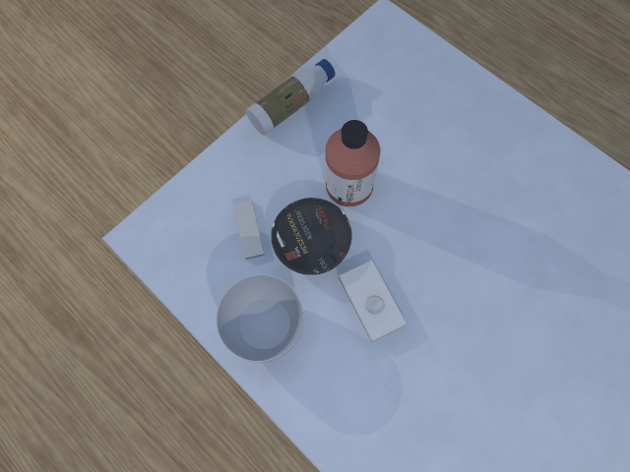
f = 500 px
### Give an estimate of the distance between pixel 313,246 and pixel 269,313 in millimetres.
104

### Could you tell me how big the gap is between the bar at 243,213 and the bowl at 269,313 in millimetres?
47

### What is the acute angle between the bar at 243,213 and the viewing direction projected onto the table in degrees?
10

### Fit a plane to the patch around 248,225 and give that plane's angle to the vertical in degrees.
90

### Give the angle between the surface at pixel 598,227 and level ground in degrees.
0

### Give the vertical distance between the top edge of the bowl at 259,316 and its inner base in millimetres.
49

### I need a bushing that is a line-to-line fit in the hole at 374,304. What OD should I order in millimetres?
24

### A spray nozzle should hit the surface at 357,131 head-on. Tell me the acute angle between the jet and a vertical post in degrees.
0

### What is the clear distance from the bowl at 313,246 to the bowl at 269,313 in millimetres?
25

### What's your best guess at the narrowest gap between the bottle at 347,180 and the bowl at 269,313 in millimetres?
138

